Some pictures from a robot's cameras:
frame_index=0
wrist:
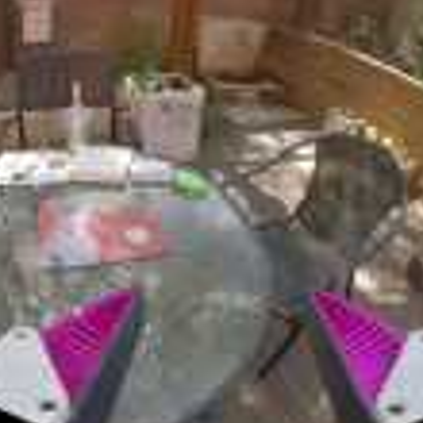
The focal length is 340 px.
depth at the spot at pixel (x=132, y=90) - 1.95 m
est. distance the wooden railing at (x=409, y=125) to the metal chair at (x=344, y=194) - 1.66 m
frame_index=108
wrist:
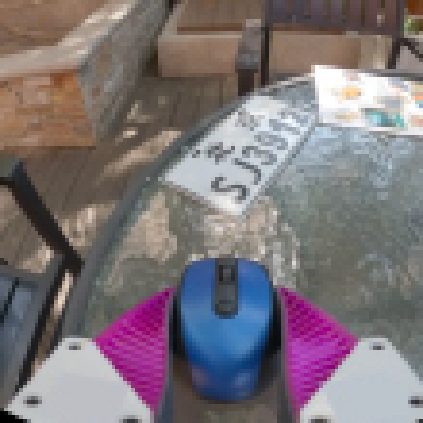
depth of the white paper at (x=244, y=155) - 0.32 m
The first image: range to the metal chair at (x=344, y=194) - 1.17 m
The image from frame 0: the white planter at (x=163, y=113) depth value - 2.00 m
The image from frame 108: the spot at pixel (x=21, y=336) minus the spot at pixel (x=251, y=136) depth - 0.14 m
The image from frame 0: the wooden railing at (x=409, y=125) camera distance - 2.27 m
